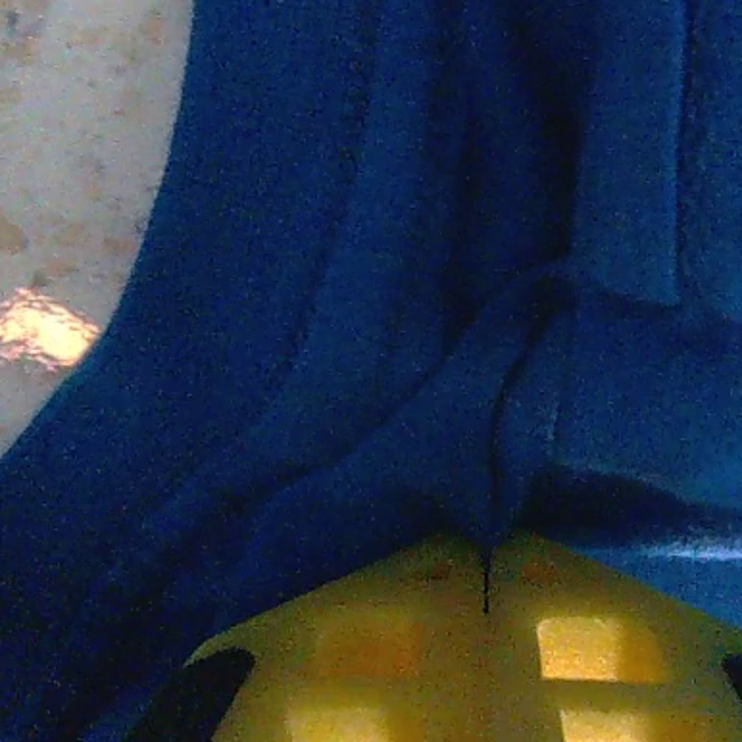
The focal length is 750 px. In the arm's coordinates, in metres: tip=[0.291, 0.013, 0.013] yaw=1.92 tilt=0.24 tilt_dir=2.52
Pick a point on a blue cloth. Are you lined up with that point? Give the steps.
Blue cloth: pixel (623, 202)
Where the gripper would land: (483, 563)
Offset right in the image ~ 0.015 m
Offset up in the image ~ 0.047 m
Image right, in the arm's axes = (cos(yaw), sin(yaw)) = (cos(1.92), sin(1.92)) = (-0.342, 0.940)
Image up, in the arm's axes = (-sin(yaw), cos(yaw)) = (-0.940, -0.342)
Move = offset right * image right + offset up * image up = 0.015 * (-0.342, 0.940) + 0.047 * (-0.940, -0.342) = (-0.049, -0.002) m
New position = tip + move = (0.291, 0.013) + (-0.049, -0.002) = (0.242, 0.011) m
Length of the move = sqrt((-0.049)**2 + (-0.002)**2) = 0.049 m
Lined up (within 0.02 m)? 0.049 >= 0.02, so no
